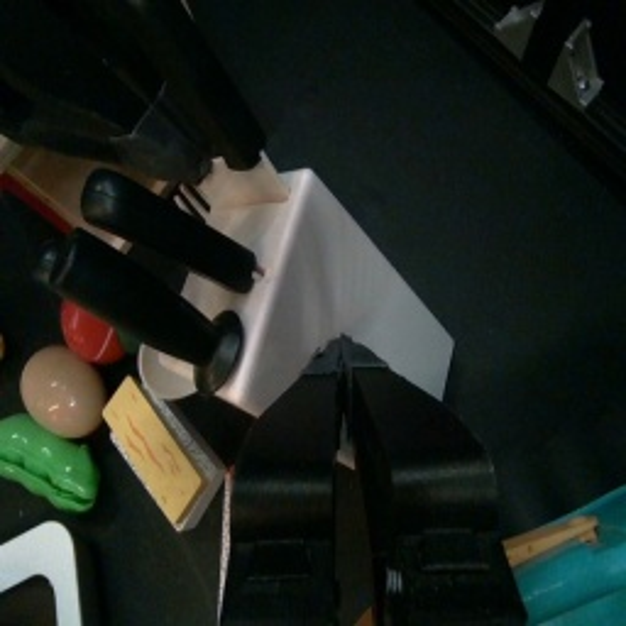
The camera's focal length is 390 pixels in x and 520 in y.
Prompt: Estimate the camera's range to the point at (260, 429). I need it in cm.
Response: About 8.7cm.

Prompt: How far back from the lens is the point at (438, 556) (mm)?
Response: About 70mm.

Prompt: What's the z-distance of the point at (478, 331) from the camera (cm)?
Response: About 25.2cm.

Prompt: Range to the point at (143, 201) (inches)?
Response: About 3.9in.

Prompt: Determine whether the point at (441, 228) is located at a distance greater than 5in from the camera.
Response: Yes.

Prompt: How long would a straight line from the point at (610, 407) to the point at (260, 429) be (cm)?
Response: About 23.7cm.

